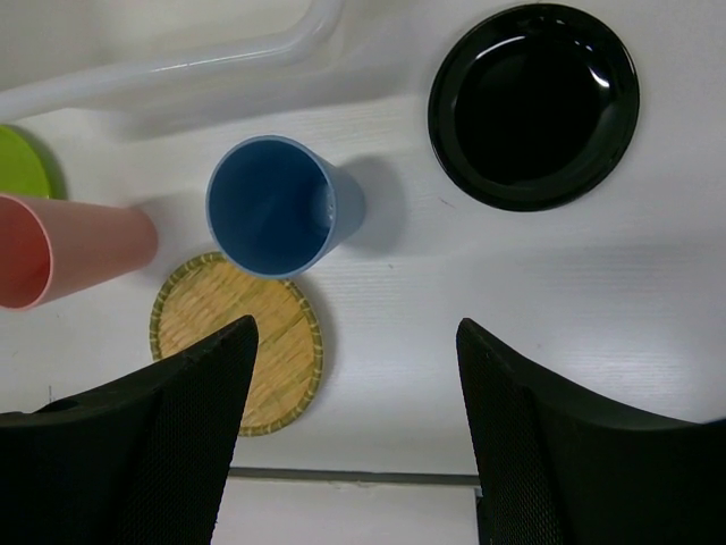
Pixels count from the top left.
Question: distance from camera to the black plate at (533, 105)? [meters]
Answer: 0.339 meters

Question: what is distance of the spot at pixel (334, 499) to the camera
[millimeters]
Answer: 429 millimeters

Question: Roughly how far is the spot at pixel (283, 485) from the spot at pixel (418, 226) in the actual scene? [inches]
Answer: 11.3 inches

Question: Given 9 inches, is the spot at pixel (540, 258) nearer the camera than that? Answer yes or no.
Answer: No

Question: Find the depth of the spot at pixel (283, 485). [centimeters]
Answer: 44.0 centimeters

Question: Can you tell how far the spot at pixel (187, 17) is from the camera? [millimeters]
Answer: 397 millimeters

